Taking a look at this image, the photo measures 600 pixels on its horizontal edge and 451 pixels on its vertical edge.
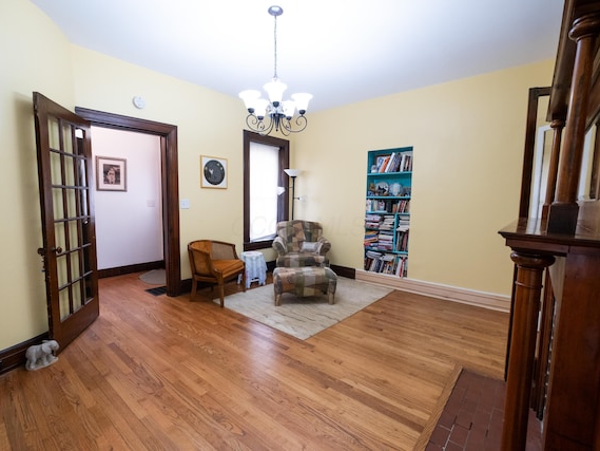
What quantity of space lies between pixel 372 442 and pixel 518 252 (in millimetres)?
1282

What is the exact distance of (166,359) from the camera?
86.3 inches

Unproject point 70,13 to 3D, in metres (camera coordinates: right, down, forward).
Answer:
(-1.84, -1.70, 2.21)

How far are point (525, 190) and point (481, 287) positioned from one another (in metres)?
2.08

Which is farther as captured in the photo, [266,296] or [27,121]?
[266,296]

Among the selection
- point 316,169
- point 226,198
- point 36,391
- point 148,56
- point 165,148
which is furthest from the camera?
point 316,169

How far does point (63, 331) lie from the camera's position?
2.29m

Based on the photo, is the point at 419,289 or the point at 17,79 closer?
the point at 17,79

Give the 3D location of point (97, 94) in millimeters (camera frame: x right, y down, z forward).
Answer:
(-2074, -1338, 2826)

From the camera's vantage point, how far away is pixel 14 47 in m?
1.99

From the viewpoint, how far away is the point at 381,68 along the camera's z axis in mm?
3109

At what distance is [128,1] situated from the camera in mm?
2071

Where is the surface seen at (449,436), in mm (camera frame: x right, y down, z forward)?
(800, 1127, 1486)

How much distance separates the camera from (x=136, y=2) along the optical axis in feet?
6.82

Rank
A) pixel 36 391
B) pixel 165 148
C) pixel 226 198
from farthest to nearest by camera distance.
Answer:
pixel 226 198 > pixel 165 148 > pixel 36 391

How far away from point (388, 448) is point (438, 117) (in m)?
3.57

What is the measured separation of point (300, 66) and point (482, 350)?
10.8ft

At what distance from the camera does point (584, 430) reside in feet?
2.40

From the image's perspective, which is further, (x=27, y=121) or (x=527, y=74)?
(x=527, y=74)

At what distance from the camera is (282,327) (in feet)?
8.99

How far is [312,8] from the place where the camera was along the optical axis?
84.0 inches

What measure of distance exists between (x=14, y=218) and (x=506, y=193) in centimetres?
466

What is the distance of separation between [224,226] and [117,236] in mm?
1898
